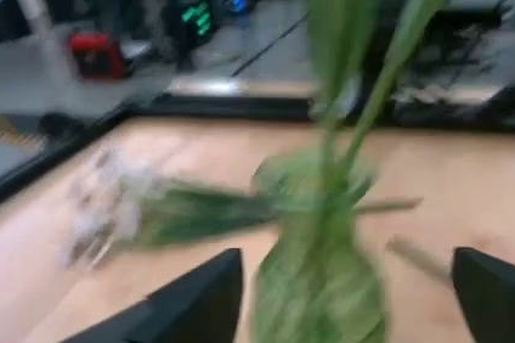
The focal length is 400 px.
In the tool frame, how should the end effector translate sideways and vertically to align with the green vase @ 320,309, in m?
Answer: 0.006 metres left and 0.047 metres down.
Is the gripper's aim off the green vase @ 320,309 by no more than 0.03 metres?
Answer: No.
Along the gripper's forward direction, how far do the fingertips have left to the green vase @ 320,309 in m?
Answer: About 0.049 metres.
